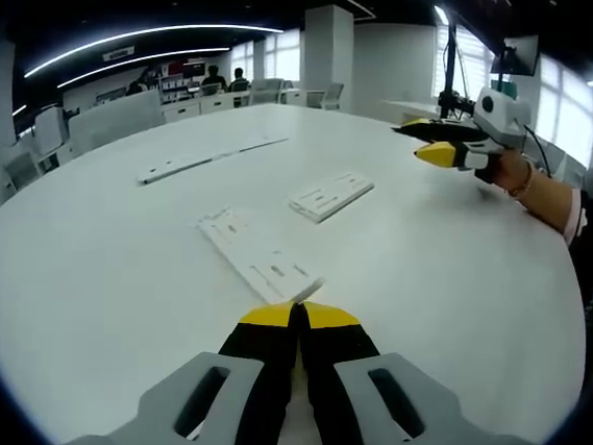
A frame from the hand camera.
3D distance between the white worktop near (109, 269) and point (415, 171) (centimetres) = 42.5
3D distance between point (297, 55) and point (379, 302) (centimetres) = 578.4
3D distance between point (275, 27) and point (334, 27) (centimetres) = 199.0
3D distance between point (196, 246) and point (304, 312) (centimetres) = 11.9
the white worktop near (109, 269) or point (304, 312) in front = point (304, 312)
